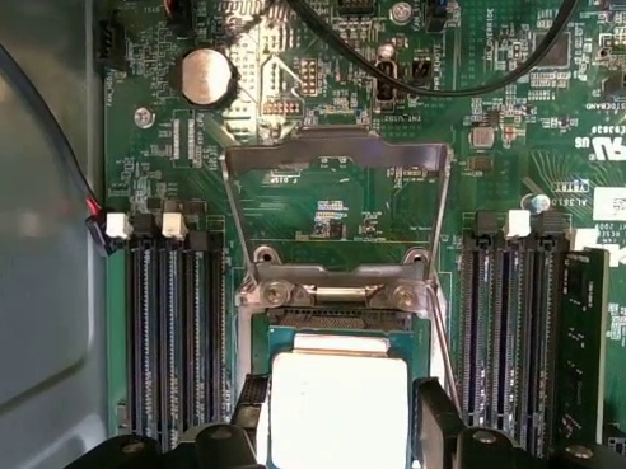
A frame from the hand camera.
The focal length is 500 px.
**Question:** What's the camera's distance to pixel 542,417? No need to be exact.
**Answer:** It's 177 millimetres away.

**Question:** What's the camera's distance to pixel 199,22? No need to be exact.
**Answer:** It's 184 millimetres away.

**Question:** What's the camera's distance to pixel 476,381? No need to be exact.
**Answer:** It's 180 millimetres away.

**Question:** What's the camera's distance to pixel 82,9? No need to be exact.
**Answer:** It's 176 millimetres away.

**Question:** What's the camera's distance to pixel 409,303? No need to be exact.
**Answer:** It's 177 millimetres away.

**Question:** What's the camera's distance to pixel 71,417? No need to be exact.
**Answer:** It's 174 millimetres away.

